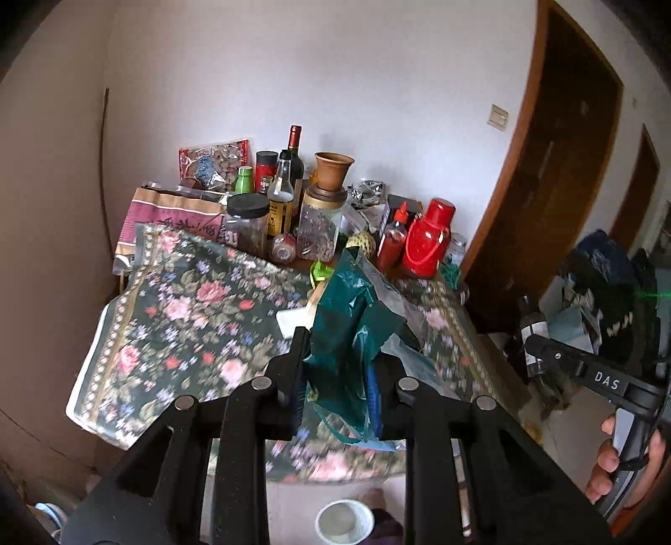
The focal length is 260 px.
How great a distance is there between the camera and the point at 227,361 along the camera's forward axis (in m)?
0.36

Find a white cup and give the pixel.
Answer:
(345, 522)

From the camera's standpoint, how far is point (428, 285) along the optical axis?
0.60 meters

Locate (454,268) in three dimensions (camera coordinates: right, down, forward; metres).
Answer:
(0.447, -0.006, 0.897)

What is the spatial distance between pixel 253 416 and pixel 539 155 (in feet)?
6.46

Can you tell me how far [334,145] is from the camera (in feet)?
2.46

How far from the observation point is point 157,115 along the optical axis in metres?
0.58

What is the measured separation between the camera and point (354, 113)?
686mm

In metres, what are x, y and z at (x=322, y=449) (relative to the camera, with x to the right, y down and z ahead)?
(-0.017, 0.236, 0.281)

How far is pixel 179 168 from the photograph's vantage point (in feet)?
2.28

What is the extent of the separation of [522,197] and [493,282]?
2.299 ft

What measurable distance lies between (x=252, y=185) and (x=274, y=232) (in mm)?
161

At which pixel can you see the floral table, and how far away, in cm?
(189, 319), 40.5 cm

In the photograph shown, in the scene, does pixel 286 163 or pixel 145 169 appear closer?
pixel 286 163

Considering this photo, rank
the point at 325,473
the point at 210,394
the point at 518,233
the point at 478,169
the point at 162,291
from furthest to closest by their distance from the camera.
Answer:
the point at 518,233 > the point at 478,169 > the point at 162,291 > the point at 210,394 > the point at 325,473

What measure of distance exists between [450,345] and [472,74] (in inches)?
33.54

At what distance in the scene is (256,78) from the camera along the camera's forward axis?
58.1 centimetres

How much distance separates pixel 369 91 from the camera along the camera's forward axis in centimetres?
64.2

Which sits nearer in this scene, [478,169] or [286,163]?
[286,163]

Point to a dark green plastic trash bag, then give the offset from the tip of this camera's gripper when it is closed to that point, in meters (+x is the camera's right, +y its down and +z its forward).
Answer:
(355,319), offset (0.008, -0.015, -0.027)

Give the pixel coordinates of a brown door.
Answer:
(558, 168)
